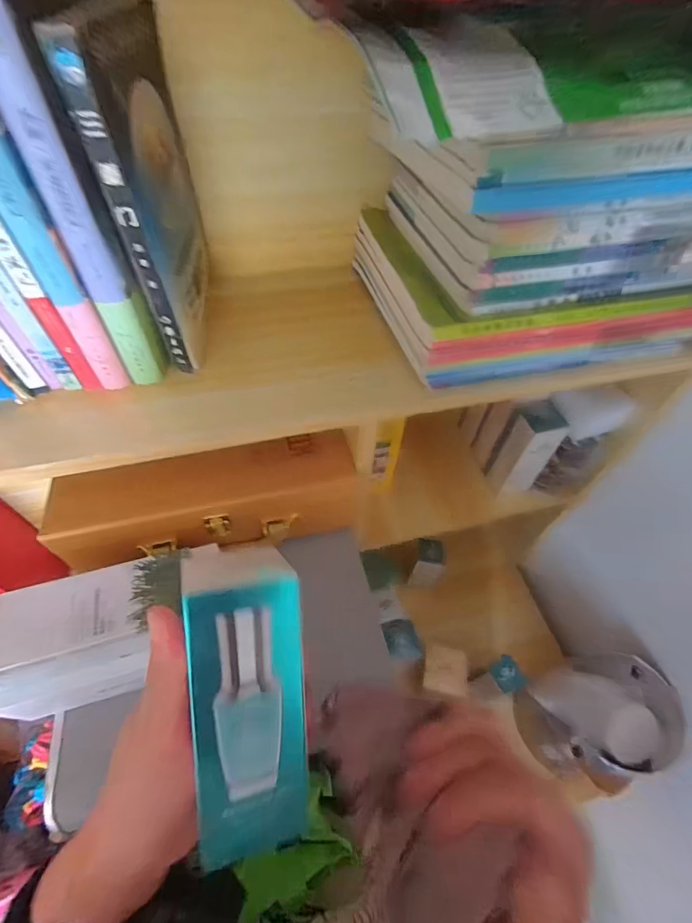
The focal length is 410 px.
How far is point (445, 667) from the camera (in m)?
0.637
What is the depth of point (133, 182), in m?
0.290
